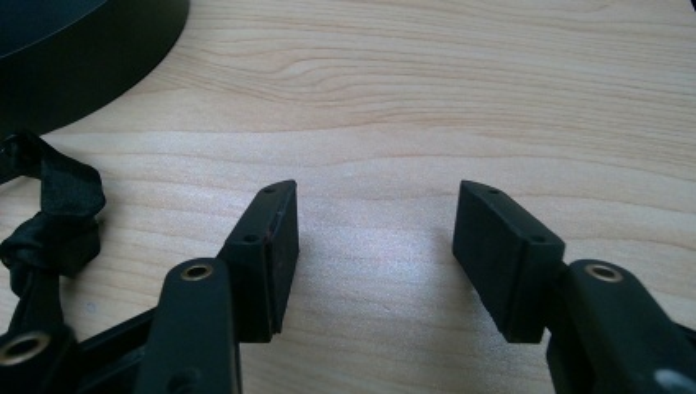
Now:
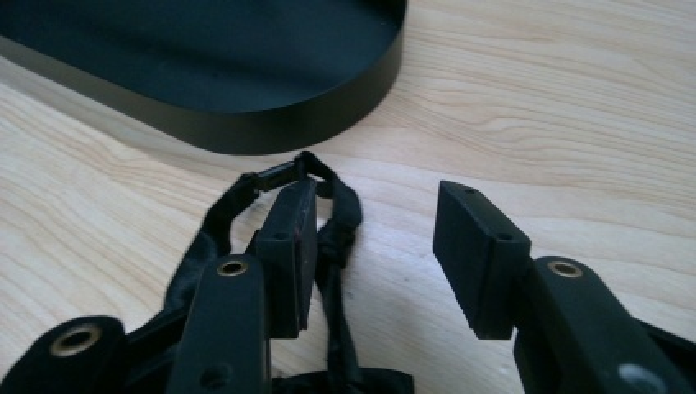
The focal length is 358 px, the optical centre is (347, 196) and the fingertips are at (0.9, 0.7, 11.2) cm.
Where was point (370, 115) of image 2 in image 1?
[144, 80]
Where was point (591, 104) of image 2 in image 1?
[401, 33]
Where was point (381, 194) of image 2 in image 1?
[148, 170]
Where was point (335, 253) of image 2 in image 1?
[39, 255]
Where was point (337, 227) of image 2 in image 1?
[49, 218]
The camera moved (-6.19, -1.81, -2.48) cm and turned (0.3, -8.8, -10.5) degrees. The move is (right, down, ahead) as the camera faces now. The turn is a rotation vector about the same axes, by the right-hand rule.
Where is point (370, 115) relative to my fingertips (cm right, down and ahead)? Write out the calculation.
In image 1: (144, 80)
Lens distortion: small
With the camera's turn undone = (144, 80) rotated by (-0.3, 8.8, 10.5) degrees = (233, 62)
Shift in x = 233 - 370 = -137 px
Pixels from centre = 233 - 347 = -114 px
Depth = (focal length · move right - pixels from centre · move ahead) / shift = (358 · (-6.19) - (-114) · (-2.48)) / (-137) = (-2216.02 - 282.72) / (-137) = -2498.74 / (-137) = 18.2 cm
Right of the camera = (x - centre x) · depth / focal length = (370 - 347) · 18.2 / 358 = 1.2 cm
Down from the camera = (y - centre y) · depth / focal length = (115 - 196) · 18.2 / 358 = -4.1 cm
From the fingertips = (right, down, depth) - fingertips = (1.2, -4.1, 18.2) - (0.9, 0.7, 11.2) = (0.3, -4.8, 7.0) cm
Between the fingers? no
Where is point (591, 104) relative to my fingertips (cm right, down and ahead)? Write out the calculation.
In image 1: (401, 33)
Lens distortion: small
With the camera's turn undone = (401, 33) rotated by (-0.3, 8.8, 10.5) degrees = (489, 47)
Shift in x = 489 - 591 = -102 px
Pixels from centre = 489 - 347 = 142 px
Depth = (focal length · move right - pixels from centre · move ahead) / shift = (358 · (-6.19) - 142 · (-2.48)) / (-102) = (-2216.02 - (-352.16)) / (-102) = -1863.86 / (-102) = 18.3 cm
Right of the camera ≈ 12.6 cm
Down from the camera ≈ -4.8 cm
From the fingertips = (right, down, depth) - fingertips = (12.6, -4.8, 18.3) - (0.9, 0.7, 11.2) = (11.7, -5.5, 7.1) cm
Between the fingers? no
